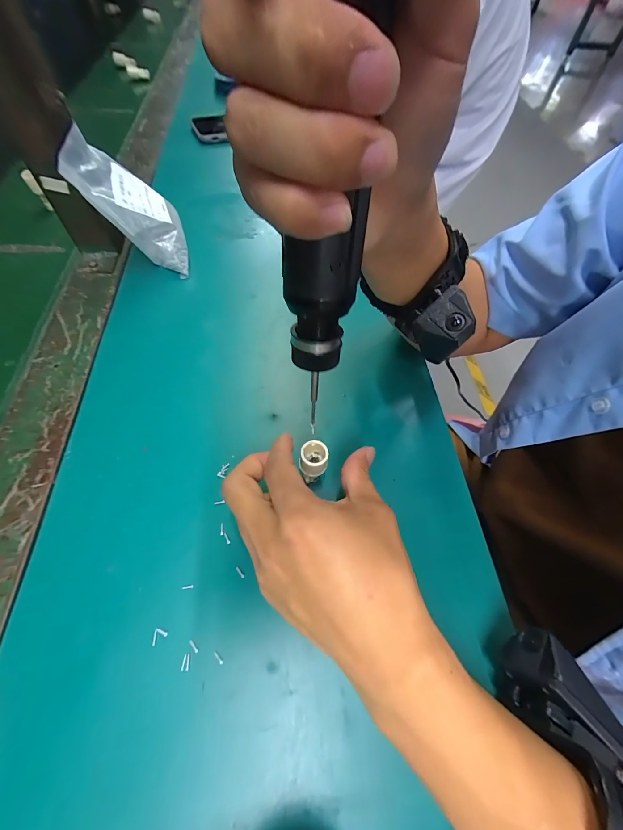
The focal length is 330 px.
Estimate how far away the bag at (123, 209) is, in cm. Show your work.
Opposite edges: (63, 142), (188, 257)
True size ≈ 17.5 cm
Size in the image = √((188 − 63)² + (257 − 142)²) = 170 px
Depth = focal length × true size ÷ size in the image = 330 × 17.5 ÷ 170 = 34.0 cm
